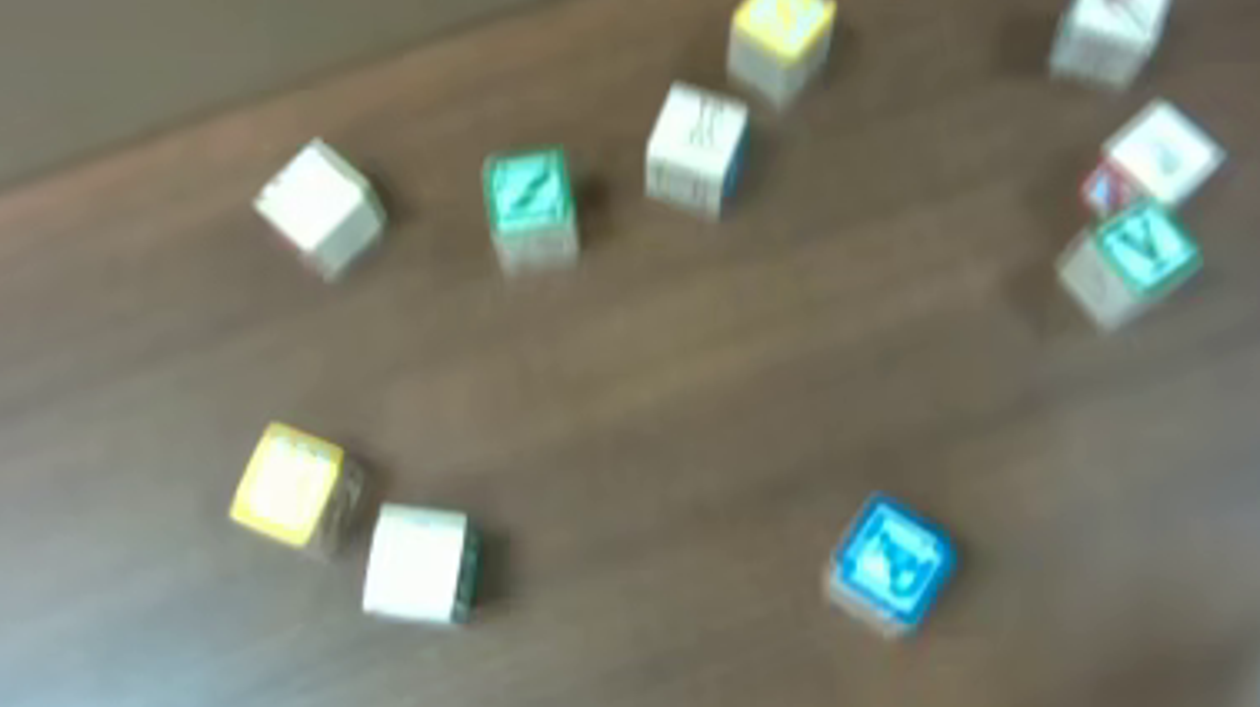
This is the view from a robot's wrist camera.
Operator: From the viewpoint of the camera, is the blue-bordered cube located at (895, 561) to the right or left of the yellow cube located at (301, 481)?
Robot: Right
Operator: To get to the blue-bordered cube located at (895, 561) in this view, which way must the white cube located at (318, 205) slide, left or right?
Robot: Right
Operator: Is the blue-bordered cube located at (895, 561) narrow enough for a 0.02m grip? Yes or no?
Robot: No
